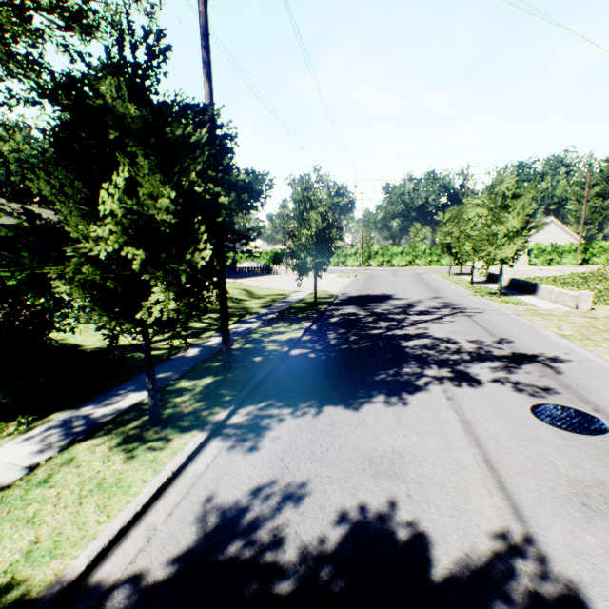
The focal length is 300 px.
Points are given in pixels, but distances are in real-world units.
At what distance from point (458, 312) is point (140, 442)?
1452cm

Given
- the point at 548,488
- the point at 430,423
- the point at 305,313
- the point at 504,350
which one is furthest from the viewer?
the point at 305,313

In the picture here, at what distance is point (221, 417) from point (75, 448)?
2.35 m

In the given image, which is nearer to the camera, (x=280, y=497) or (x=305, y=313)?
(x=280, y=497)

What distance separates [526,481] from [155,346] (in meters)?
10.6

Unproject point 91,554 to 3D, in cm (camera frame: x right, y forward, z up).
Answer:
(-228, 327, -268)

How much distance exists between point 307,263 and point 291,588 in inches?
545

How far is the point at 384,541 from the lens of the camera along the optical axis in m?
3.44

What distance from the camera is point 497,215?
17688 mm

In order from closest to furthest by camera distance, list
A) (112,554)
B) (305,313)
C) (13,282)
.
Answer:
1. (112,554)
2. (13,282)
3. (305,313)

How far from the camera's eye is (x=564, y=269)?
101 feet

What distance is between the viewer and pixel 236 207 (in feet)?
16.0

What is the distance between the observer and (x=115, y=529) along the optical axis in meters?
3.55

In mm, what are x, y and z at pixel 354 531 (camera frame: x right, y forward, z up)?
(586, 3574, -2664)

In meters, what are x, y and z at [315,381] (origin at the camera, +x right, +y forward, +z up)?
(0.28, 7.69, -1.93)

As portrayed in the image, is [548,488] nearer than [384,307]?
Yes

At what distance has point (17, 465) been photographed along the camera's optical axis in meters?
4.67

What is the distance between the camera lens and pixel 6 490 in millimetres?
4176

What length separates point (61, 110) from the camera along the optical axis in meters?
4.35

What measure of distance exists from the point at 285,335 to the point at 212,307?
7.34 metres

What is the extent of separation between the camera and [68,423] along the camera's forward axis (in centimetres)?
580

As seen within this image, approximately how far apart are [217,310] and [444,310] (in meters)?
12.0

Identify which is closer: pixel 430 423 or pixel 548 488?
pixel 548 488
